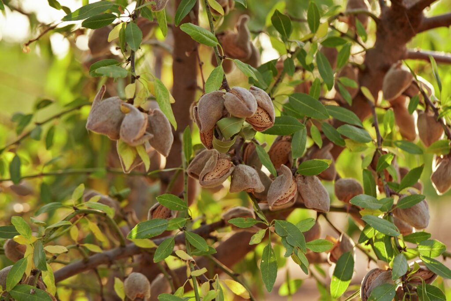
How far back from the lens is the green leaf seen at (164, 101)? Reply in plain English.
Relative to the camera, the green leaf seen at (164, 101) sits at a depth of 64 cm.

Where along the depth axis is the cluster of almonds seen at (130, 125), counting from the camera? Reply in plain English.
The photo places the cluster of almonds seen at (130, 125) at a depth of 62 cm.

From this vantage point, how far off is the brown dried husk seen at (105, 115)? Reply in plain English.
The camera is separated from the brown dried husk seen at (105, 115) by 63 cm.

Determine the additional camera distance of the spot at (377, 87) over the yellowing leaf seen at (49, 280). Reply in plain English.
Along the optical axis, the spot at (377, 87) is offset behind the yellowing leaf seen at (49, 280) by 24 cm.

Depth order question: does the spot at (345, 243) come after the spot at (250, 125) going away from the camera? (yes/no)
Yes.

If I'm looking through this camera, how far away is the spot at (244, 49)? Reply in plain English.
The distance from the camera to the spot at (244, 49) is 85 cm.

